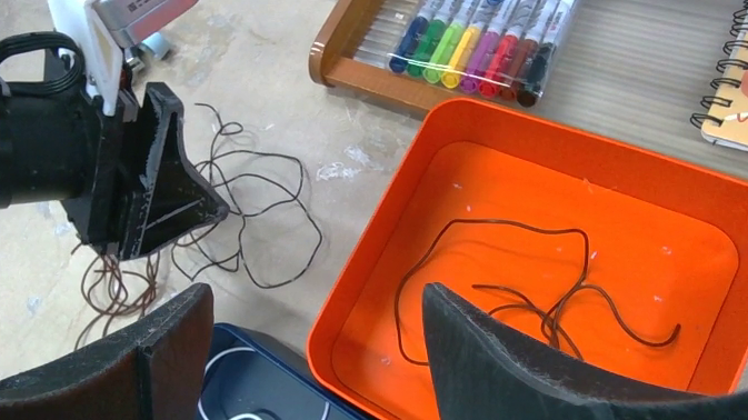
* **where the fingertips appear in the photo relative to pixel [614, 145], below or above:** below
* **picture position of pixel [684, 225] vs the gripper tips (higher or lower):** higher
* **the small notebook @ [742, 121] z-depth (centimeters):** 25.8
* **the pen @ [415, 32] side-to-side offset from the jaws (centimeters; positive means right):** +6.6
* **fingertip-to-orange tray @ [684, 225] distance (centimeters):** 24.9
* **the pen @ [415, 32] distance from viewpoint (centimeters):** 32.8
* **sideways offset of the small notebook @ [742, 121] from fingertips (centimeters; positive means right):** +23.0
